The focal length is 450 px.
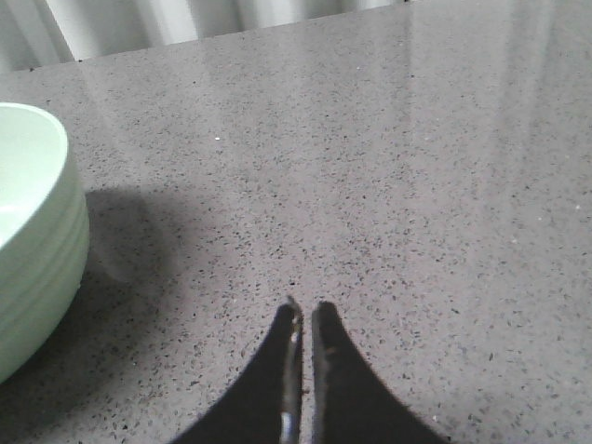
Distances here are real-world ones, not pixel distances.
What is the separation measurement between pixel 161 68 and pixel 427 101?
31.5 centimetres

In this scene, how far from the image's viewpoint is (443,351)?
8.69 inches

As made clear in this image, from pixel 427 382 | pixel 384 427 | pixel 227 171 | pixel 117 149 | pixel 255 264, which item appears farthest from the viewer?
pixel 117 149

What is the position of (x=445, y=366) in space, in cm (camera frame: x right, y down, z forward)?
(7.0, 6.7, 21.5)

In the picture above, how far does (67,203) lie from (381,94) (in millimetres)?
292

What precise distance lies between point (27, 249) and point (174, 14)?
48.1cm

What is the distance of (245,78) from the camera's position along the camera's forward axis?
480 mm

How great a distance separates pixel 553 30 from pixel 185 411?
1.573 feet

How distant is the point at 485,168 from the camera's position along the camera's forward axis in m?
0.315

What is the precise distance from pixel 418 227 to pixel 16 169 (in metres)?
0.258

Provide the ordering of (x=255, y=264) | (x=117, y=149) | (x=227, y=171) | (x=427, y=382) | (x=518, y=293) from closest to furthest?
(x=427, y=382), (x=518, y=293), (x=255, y=264), (x=227, y=171), (x=117, y=149)

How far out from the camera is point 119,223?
1.090 feet

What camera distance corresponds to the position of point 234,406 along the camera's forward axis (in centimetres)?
7.2

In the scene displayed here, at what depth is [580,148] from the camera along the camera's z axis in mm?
315

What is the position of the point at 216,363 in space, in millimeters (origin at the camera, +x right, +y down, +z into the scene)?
(-41, 72, 236)

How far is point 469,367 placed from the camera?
8.39 inches

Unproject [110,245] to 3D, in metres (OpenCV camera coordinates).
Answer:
(-0.127, 0.016, 0.316)

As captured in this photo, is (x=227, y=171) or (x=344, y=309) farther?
(x=227, y=171)

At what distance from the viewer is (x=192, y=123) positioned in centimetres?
42.6

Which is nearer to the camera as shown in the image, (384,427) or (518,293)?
(384,427)

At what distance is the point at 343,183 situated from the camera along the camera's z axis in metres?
0.327

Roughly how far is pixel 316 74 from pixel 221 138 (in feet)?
0.437
